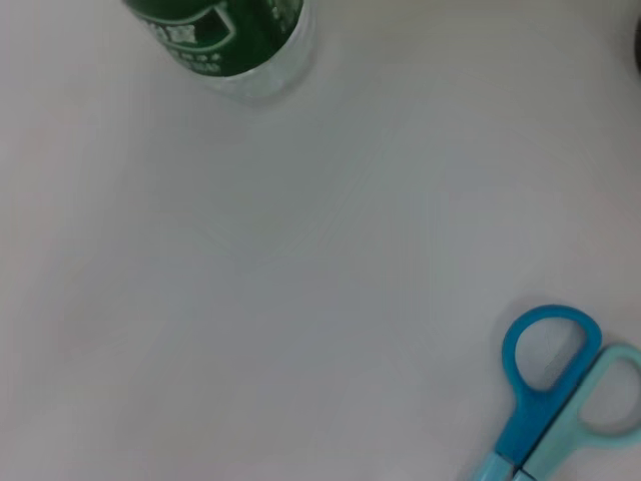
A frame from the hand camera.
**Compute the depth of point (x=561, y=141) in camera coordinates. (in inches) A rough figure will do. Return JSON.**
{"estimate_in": 9}

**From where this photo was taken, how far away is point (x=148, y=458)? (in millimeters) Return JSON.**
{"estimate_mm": 235}

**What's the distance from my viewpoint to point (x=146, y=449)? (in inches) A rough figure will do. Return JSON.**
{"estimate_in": 9}

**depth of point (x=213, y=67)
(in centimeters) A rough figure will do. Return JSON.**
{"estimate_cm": 22}

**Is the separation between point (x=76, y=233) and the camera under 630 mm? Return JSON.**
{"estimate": true}

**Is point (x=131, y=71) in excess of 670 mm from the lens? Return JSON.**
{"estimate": false}

